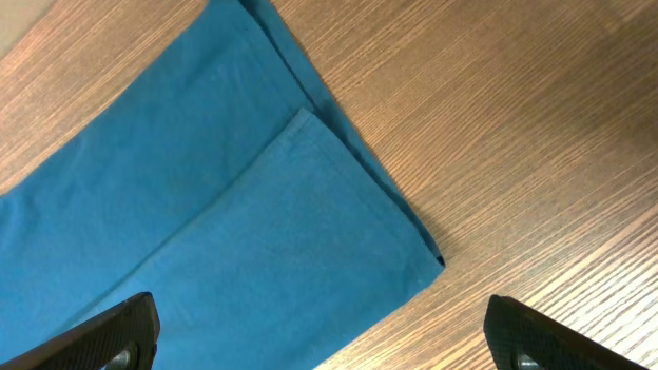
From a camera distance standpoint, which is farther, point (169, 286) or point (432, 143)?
point (169, 286)

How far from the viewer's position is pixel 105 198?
0.335 metres

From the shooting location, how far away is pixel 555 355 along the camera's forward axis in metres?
0.069

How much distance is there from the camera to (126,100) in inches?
13.17

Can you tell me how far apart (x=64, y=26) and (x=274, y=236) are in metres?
0.311

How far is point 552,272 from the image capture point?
0.874 ft

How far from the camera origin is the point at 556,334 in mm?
69

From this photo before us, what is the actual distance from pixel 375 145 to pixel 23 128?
366 mm

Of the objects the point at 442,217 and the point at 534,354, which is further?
the point at 442,217

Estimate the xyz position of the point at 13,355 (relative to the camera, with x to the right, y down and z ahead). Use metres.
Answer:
(-0.324, 0.175, 0.349)

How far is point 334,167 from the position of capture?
0.297m

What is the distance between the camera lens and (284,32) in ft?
1.012

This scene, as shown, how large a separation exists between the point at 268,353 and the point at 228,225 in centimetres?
12.0

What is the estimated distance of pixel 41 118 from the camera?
351mm

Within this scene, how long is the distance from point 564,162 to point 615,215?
54 mm

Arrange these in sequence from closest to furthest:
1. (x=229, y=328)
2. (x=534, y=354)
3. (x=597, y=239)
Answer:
(x=534, y=354), (x=597, y=239), (x=229, y=328)

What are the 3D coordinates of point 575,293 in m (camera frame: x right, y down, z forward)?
(0.191, 0.084, 0.263)

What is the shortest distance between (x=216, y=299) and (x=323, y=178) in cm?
14.8

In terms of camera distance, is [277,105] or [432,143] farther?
[277,105]

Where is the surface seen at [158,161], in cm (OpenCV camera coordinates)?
(-16.3, -2.2, 32.6)

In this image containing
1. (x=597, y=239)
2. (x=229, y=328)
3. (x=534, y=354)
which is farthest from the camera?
(x=229, y=328)

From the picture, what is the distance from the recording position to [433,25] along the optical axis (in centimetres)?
28.7

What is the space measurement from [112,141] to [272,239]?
7.50 inches
